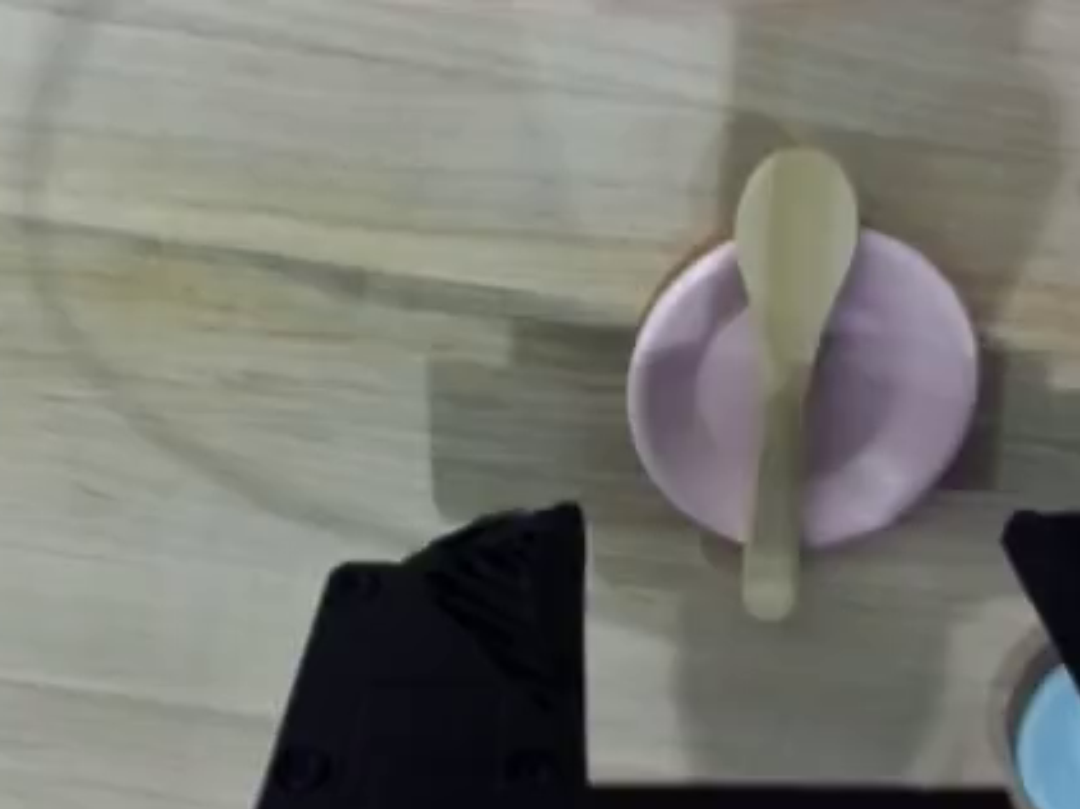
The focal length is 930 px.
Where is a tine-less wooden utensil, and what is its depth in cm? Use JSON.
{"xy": [795, 213], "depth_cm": 19.2}
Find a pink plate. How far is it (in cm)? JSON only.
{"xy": [892, 391], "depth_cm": 21.4}
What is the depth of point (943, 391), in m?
0.21
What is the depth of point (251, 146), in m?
0.21
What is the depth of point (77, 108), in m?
0.21
